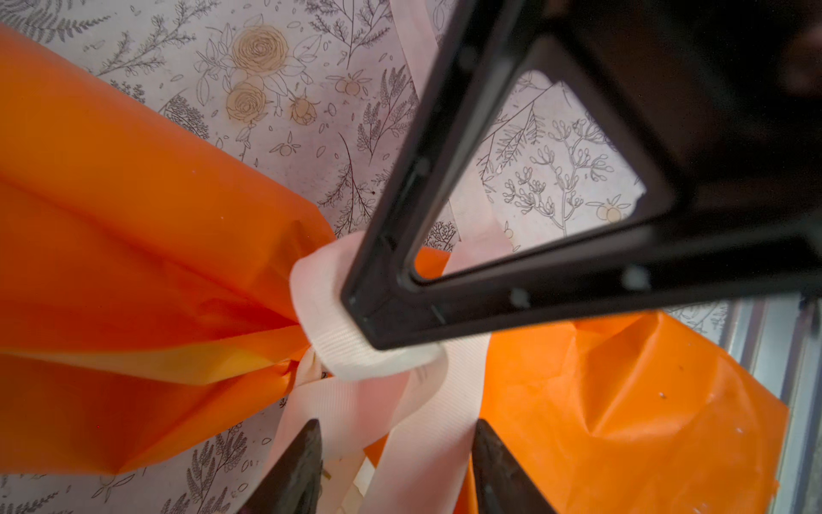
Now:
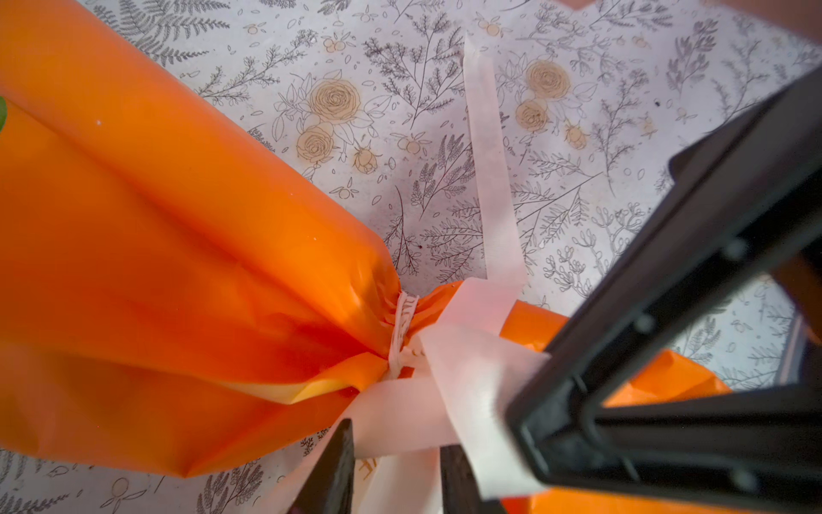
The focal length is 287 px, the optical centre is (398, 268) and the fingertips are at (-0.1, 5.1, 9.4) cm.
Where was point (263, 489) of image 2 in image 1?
[249, 454]
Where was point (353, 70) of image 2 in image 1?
[275, 12]
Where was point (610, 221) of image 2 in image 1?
[567, 133]
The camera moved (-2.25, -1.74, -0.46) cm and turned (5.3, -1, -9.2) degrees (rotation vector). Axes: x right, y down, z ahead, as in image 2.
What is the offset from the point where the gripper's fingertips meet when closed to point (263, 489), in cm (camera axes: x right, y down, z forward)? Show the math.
In image 1: (249, 454)
Lens distortion: small
Corrected for the turn = (249, 454) rotated by (-5.3, 1, 9.2) degrees = (215, 464)
Parallax in x = 215 - 263 = -48 px
Pixels from centre = 215 - 398 = -183 px
Depth = (focal length · move right - pixels from centre · move ahead) / parallax = (287 · (-2.25) - (-183) · (-0.46)) / (-48) = (-645.75 - 84.18) / (-48) = -729.93 / (-48) = 15.2 cm
Right of the camera ≈ -7.1 cm
Down from the camera ≈ 10.9 cm
Offset = (right, down, depth) - fingertips = (-7.1, 10.9, 15.2) - (-0.1, 5.1, 9.4) = (-7.0, 5.8, 5.8) cm
If I closed now, would that point be between the fingertips? no
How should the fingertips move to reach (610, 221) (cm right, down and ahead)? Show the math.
In image 1: (567, 133)
Lens distortion: small, but non-square pixels can throw off triangulation
Estimated depth ≈ 21.9 cm
Right of the camera ≈ 16.2 cm
Down from the camera ≈ -3.4 cm
Offset = (right, down, depth) - fingertips = (16.2, -3.4, 21.9) - (-0.1, 5.1, 9.4) = (16.3, -8.5, 12.5) cm
If I closed now, would that point be between the fingertips? no
